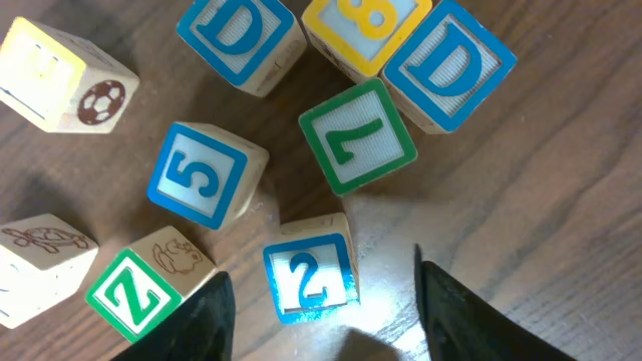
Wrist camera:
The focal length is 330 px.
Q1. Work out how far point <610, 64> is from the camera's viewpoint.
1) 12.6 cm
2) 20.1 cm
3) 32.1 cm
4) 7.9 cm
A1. 1

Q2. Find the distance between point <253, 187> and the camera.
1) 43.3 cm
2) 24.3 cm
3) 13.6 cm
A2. 3

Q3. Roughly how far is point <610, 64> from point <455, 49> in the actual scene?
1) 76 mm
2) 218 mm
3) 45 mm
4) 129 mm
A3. 1

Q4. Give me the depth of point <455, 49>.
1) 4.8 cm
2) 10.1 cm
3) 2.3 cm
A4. 2

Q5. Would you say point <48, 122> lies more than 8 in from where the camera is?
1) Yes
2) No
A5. 2

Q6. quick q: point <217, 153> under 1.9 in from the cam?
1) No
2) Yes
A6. 1

